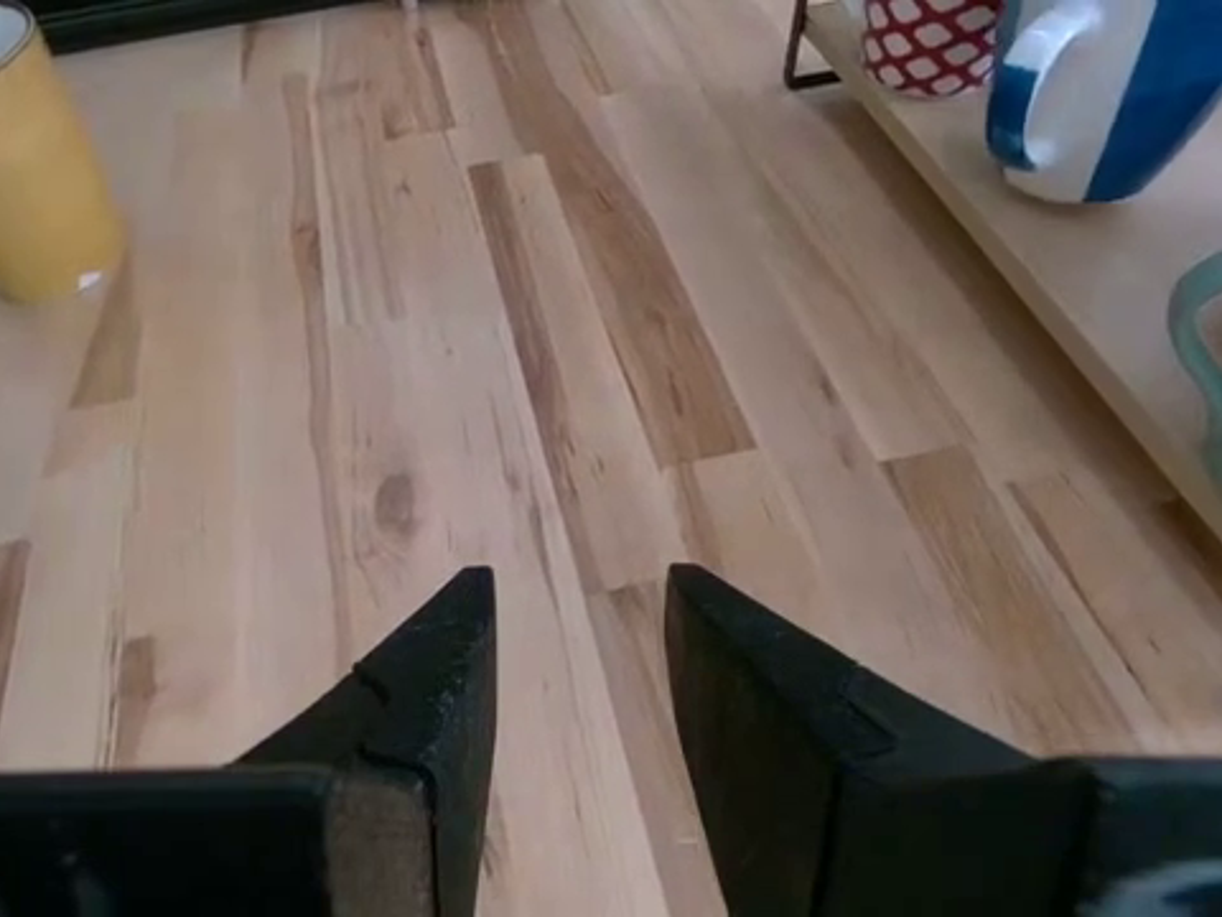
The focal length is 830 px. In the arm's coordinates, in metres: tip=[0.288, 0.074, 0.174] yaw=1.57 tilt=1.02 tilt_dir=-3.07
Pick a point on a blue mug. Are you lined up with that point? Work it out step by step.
Blue mug: pixel (1113, 75)
Going straight down, the gripper lands at: (605, 883)
Offset right in the picture: about 0.196 m
Offset up in the picture: about 0.235 m
Picture right, in the arm's axes = (cos(yaw), sin(yaw)) = (cos(1.57), sin(1.57)) = (0.001, 1.000)
Picture up, in the arm's axes = (-sin(yaw), cos(yaw)) = (-1.000, 0.001)
Move = offset right * picture right + offset up * picture up = 0.196 * (0.001, 1.000) + 0.235 * (-1.000, 0.001) = (-0.235, 0.196) m
New position = tip + move = (0.288, 0.074) + (-0.235, 0.196) = (0.053, 0.270) m
Distance to move = sqrt((-0.235)^2 + 0.196^2) = 0.306 m
Lined up (within 0.02 m)? 0.306 >= 0.02, so no
